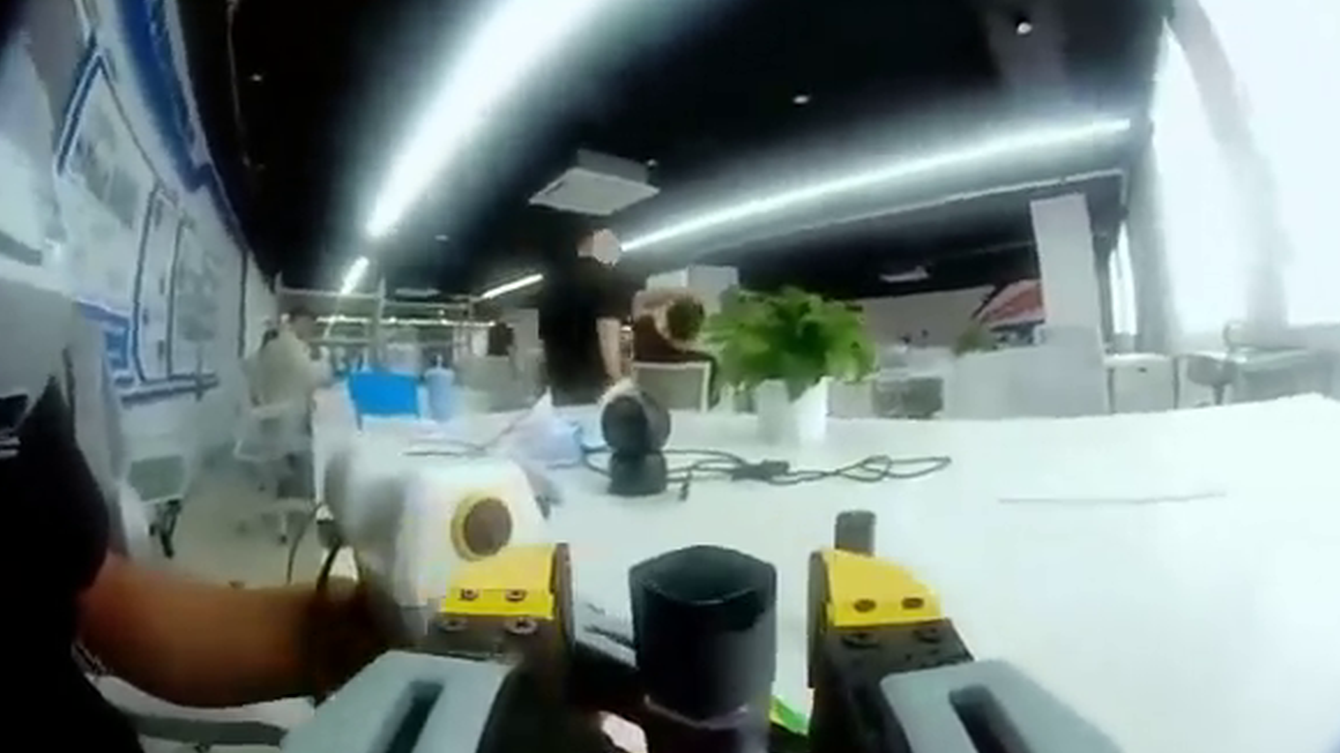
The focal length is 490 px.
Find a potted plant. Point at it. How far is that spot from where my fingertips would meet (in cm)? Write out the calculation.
Where the fingertips would meet: at (748, 514), depth ≈ 12.8 cm
Potted plant: at (782, 343), depth ≈ 92.6 cm
Ahead = object depth − fingertip depth = 92.6 − 12.8 = 79.8 cm
Right of the fingertips ≈ 13.0 cm
Down from the fingertips ≈ -0.2 cm
Total distance = √(ahead² + right² + down²) = √(79.8² + 13.0² + (-0.2)²) = 80.9 cm
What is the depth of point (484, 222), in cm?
445.2
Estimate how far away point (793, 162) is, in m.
3.885
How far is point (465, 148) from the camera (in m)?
3.214
